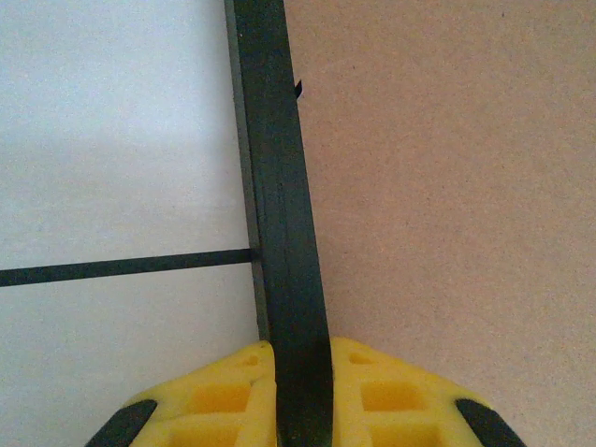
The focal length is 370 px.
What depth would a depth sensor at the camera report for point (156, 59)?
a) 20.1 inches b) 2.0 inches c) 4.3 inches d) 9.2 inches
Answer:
c)
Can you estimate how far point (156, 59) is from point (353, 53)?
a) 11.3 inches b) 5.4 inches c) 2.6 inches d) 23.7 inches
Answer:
c)
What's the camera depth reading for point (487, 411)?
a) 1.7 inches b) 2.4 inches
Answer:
b)
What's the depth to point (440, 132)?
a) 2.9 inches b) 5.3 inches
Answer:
b)
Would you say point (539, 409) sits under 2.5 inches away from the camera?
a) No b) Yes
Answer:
a)
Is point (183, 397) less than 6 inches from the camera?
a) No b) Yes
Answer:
b)
